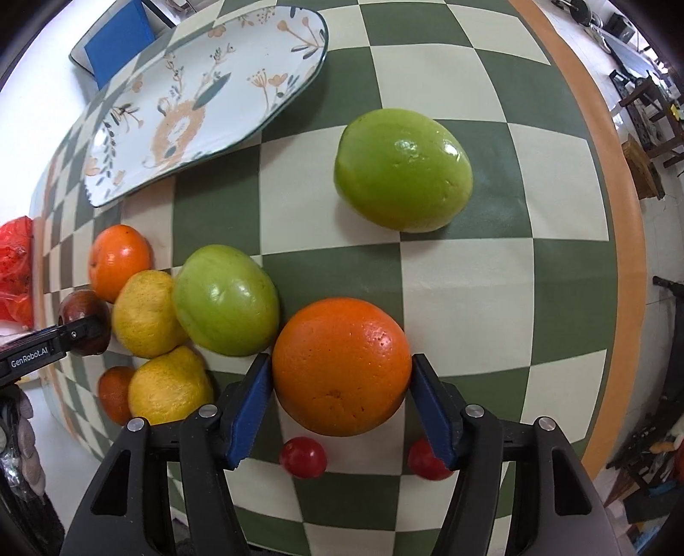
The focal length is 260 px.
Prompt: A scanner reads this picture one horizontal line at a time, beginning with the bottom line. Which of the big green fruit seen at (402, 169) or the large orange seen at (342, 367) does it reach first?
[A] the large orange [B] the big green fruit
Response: [A] the large orange

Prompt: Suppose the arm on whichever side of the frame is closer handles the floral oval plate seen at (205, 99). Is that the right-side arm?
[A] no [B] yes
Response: [A] no

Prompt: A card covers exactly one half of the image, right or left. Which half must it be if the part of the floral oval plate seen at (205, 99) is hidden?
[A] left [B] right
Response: [A] left

